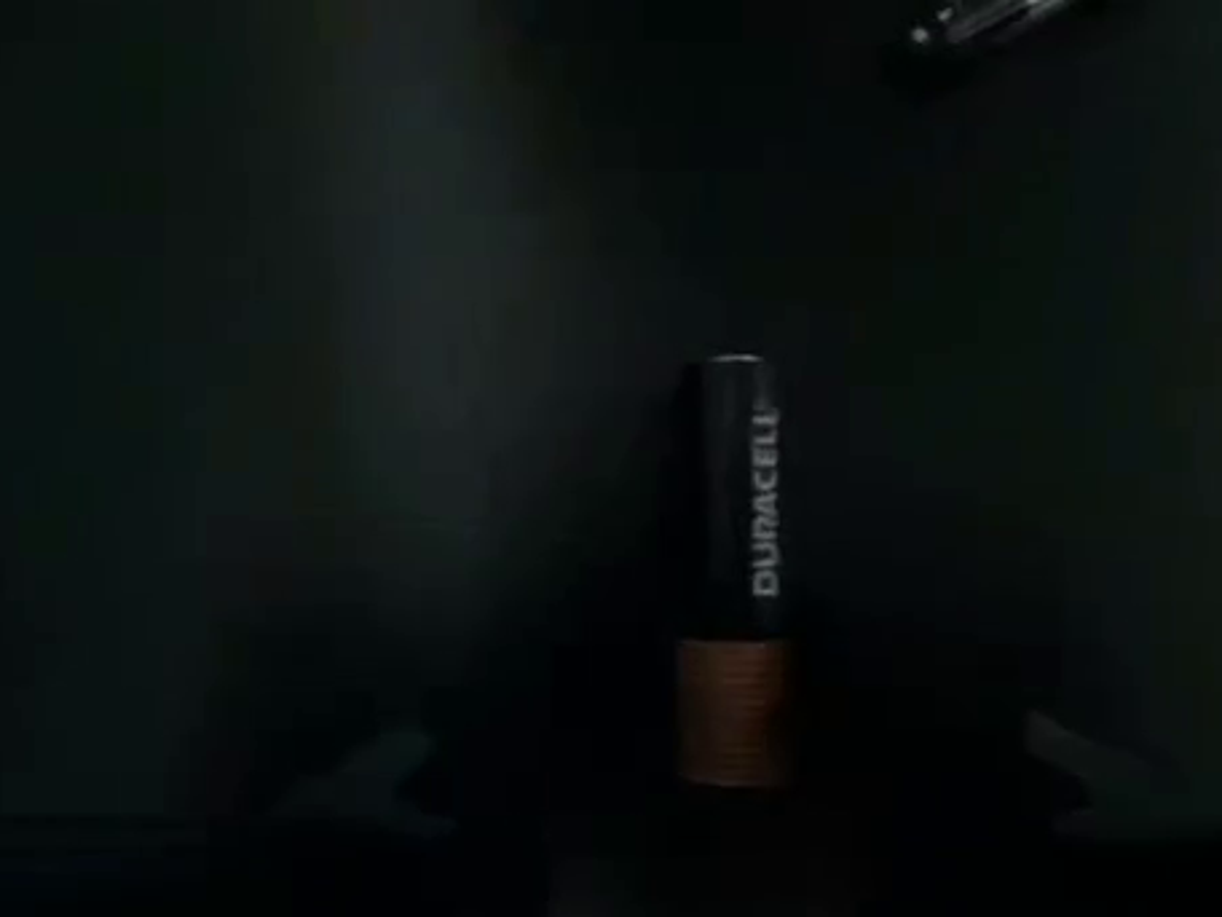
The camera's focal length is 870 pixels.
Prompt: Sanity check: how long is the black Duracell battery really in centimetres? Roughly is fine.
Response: 5 cm

